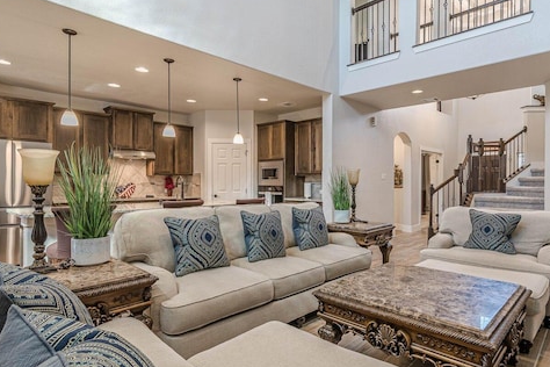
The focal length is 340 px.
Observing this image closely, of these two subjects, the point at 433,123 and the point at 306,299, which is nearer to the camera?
the point at 306,299

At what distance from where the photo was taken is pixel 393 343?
67.4 inches

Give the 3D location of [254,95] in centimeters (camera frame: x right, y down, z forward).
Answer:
(-33, -149, 579)

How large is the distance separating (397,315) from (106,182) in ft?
6.05

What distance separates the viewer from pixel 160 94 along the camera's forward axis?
5850 millimetres

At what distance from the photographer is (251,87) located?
17.2 feet

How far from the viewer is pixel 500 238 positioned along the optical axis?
10.0 ft

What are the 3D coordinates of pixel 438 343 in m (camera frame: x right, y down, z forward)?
(0.78, 0.76, 1.57)

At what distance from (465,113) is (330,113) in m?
6.58

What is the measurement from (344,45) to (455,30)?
8.04ft

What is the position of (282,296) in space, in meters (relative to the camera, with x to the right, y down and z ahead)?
(0.06, 0.85, 2.54)

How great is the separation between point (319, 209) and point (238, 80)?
2375 millimetres

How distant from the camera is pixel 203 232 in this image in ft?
8.58

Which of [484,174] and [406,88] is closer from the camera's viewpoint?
[406,88]

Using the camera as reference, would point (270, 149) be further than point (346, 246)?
Yes

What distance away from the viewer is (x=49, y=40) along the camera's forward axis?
143 inches

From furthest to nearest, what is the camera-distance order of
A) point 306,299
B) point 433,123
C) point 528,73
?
point 433,123, point 528,73, point 306,299

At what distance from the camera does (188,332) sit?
2086 mm

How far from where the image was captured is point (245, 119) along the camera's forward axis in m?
7.14

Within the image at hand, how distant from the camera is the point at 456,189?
8.42 m

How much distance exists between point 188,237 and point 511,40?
4.11 meters

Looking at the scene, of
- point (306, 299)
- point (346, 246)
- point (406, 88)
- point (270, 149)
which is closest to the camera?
point (306, 299)

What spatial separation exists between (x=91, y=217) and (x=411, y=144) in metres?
6.98
